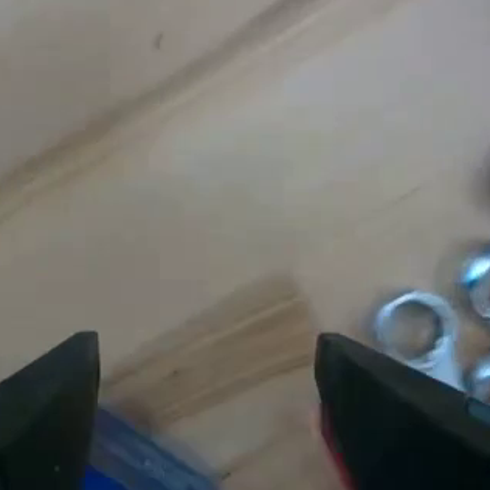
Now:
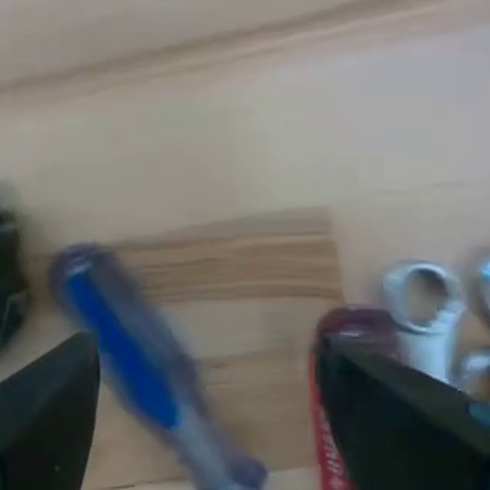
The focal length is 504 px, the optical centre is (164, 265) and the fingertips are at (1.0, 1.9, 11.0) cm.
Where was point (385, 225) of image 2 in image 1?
[352, 268]
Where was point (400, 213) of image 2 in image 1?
[364, 250]
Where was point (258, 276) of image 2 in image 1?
[239, 367]
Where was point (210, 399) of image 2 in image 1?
out of view
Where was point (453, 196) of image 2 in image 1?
[411, 213]
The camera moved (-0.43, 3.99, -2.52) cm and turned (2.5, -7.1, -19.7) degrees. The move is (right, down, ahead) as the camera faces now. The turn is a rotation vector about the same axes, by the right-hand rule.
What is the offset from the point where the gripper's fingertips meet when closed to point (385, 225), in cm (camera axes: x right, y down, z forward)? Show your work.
Same point in image 1: (352, 268)
Lens distortion: small
Corrected for the turn = (352, 268) rotated by (-2.5, 7.1, 19.7) degrees = (410, 368)
Shift in y = 368 - 225 = 143 px
Pixels from centre = 368 - 265 = 103 px
Depth = (focal length * move down - pixels from centre * move ahead) / shift = (504 * 3.99 - 103 * (-2.52)) / 143 = (2010.96 - (-259.56)) / 143 = 2270.52 / 143 = 15.9 cm
Right of the camera = (x - centre x) * depth / focal length = (385 - 164) * 15.9 / 504 = 7.0 cm
Down from the camera = (y - centre y) * depth / focal length = (225 - 265) * 15.9 / 504 = -1.3 cm
From the fingertips = (right, down, depth) - fingertips = (7.0, -1.3, 15.9) - (1.0, 1.9, 11.0) = (6.0, -3.2, 4.9) cm
Is that point where the fingertips would close? no
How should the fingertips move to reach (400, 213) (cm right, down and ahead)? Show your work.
Same point in image 1: (364, 250)
Lens distortion: small
Corrected for the turn = (364, 250) rotated by (-2.5, 7.1, 19.7) degrees = (429, 355)
Shift in y = 355 - 213 = 142 px
Pixels from centre = 355 - 265 = 90 px
Depth = (focal length * move down - pixels from centre * move ahead) / shift = (504 * 3.99 - 90 * (-2.52)) / 142 = (2010.96 - (-226.8)) / 142 = 2237.76 / 142 = 15.8 cm
Right of the camera = (x - centre x) * depth / focal length = (400 - 164) * 15.8 / 504 = 7.4 cm
Down from the camera = (y - centre y) * depth / focal length = (213 - 265) * 15.8 / 504 = -1.6 cm
From the fingertips = (right, down, depth) - fingertips = (7.4, -1.6, 15.8) - (1.0, 1.9, 11.0) = (6.4, -3.5, 4.8) cm
Is that point where the fingertips would close? no
